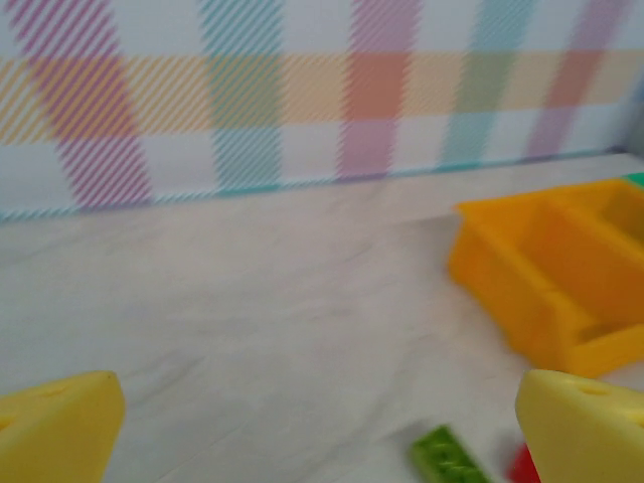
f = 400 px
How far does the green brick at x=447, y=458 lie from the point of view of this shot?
The depth is 25.9 cm.
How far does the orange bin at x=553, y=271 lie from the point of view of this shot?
The depth is 41.9 cm.
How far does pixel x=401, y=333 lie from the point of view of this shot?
The depth is 36.2 cm.
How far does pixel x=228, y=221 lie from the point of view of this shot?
The depth is 47.5 cm.
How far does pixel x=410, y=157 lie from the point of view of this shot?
The depth is 61.5 cm.
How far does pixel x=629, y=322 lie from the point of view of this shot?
The depth is 35.3 cm.
